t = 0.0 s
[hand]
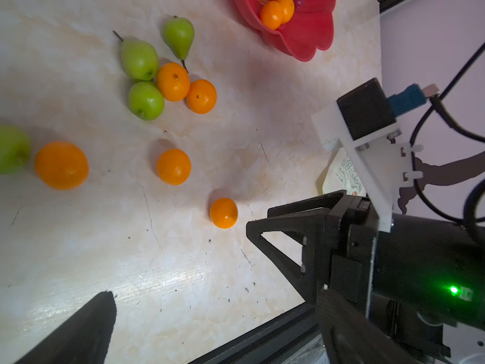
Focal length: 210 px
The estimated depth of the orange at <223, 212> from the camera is 23.6 cm.
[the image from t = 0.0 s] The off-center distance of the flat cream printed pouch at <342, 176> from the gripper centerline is 25.9 cm to the right.
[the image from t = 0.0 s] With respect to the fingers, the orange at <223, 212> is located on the right.
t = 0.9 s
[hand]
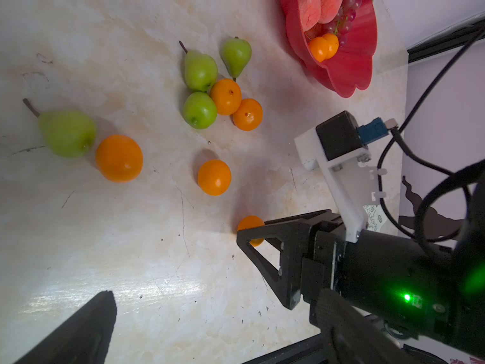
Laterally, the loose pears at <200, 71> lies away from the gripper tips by 0.9 cm to the left.
